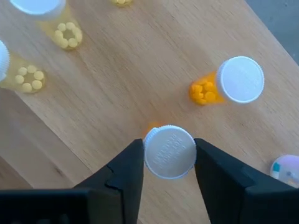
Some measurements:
sensor-to-upright orange bottle seen at 169,152 distance (cm): 10.0
line length the surface at 27,186 to the upright orange bottle seen at 169,152 (cm): 27.8
sensor-to-surface at 135,31 distance (cm): 16.5
deeper of the surface at 1,177 and the surface at 6,32: surface at 1,177
depth of the surface at 145,74 (cm): 16.7
